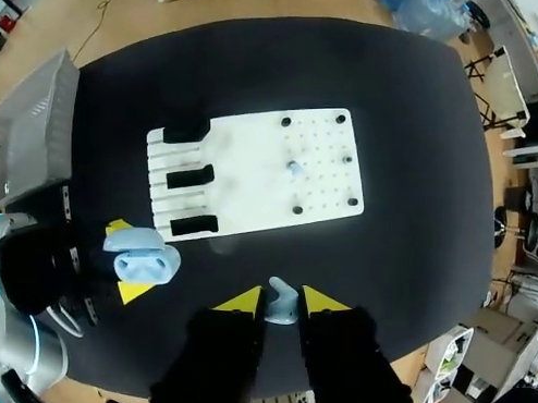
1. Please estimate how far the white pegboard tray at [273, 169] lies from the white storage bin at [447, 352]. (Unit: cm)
161.3
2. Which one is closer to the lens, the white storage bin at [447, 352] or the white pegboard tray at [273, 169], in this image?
white pegboard tray
